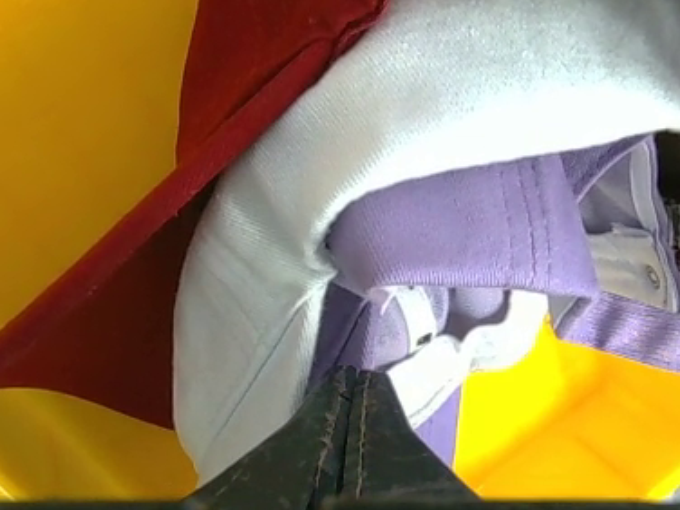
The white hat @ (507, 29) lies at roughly 12 centimetres from the camera.
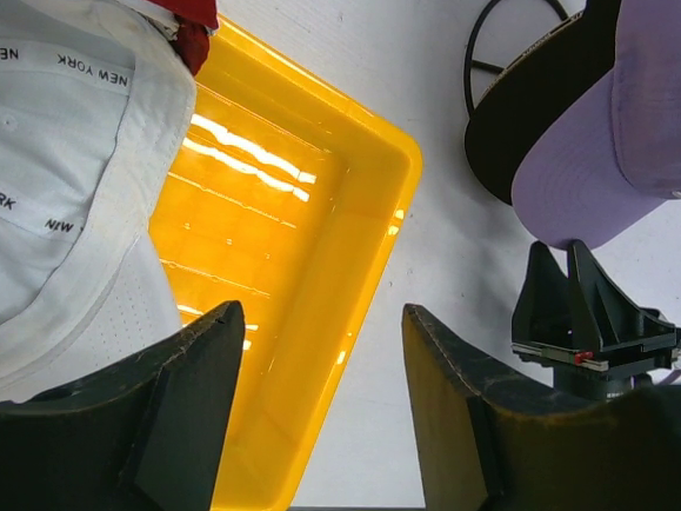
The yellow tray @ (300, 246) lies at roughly 32 centimetres from the camera.
